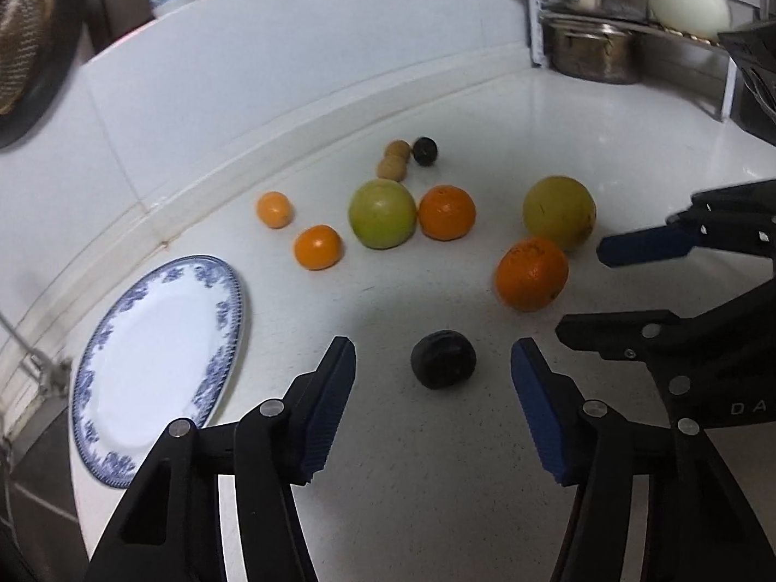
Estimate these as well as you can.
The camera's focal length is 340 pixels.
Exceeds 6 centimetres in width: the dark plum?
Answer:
no
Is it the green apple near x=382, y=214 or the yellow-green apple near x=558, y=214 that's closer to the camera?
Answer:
yellow-green apple
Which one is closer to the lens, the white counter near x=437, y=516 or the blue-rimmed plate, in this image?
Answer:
white counter
